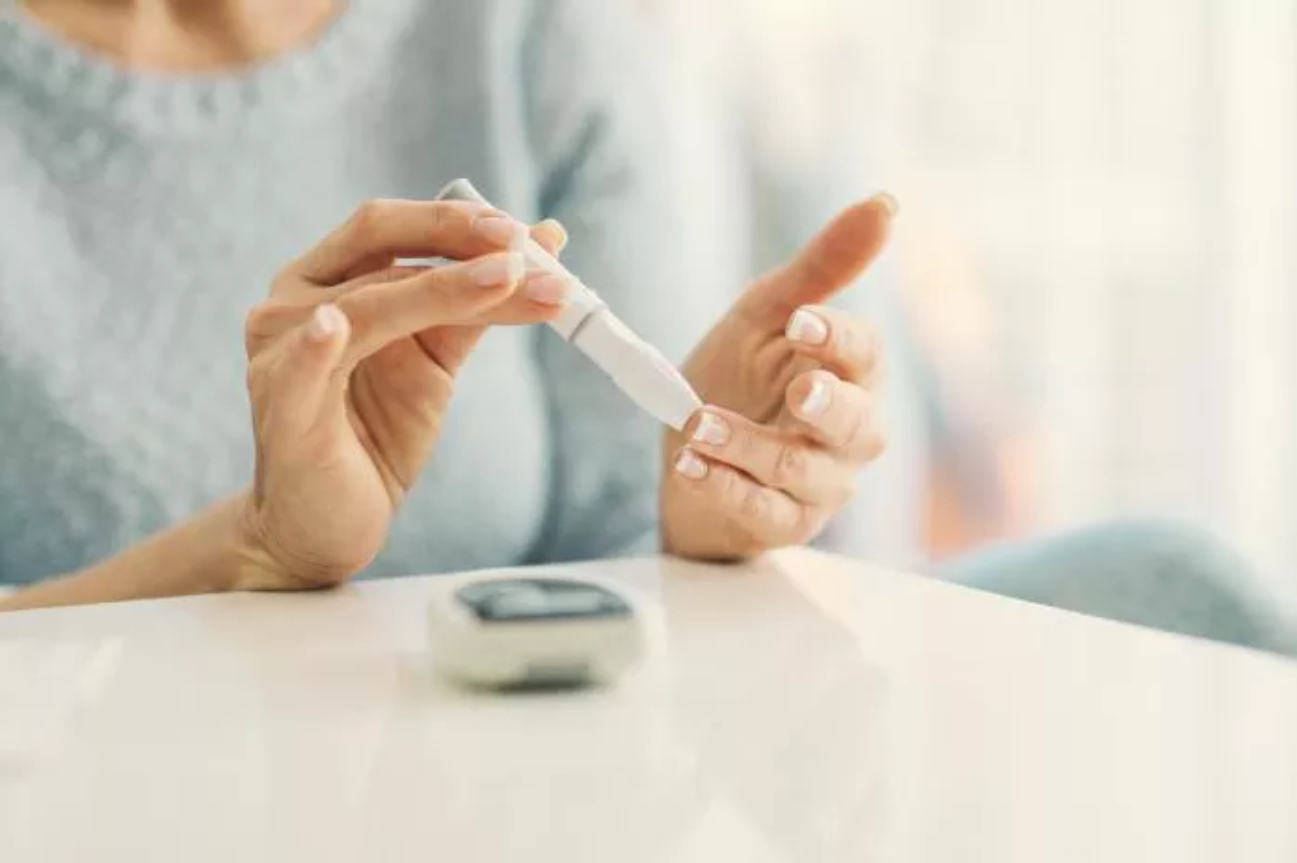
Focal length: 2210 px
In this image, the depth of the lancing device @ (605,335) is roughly 69 centimeters.
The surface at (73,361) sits 89 centimeters from the camera.
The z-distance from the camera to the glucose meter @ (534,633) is 57 centimeters.
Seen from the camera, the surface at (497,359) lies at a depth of 95 centimeters.
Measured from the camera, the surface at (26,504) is 87 centimeters away.
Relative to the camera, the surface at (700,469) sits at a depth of 73 centimeters.
